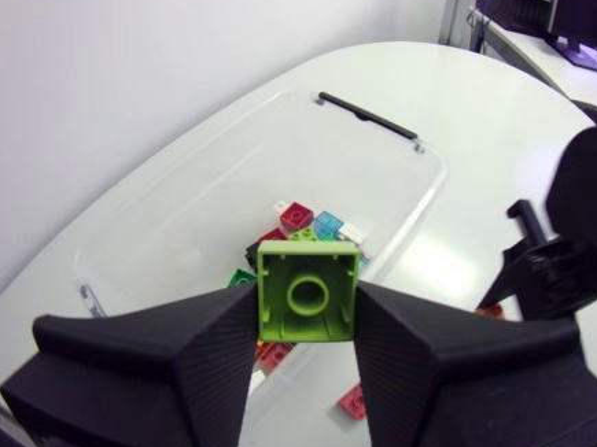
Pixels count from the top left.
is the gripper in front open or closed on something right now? it's closed on a green toy brick.
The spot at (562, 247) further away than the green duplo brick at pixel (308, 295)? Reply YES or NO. YES
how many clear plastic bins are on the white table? there's just one.
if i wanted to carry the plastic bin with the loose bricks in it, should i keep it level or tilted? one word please level
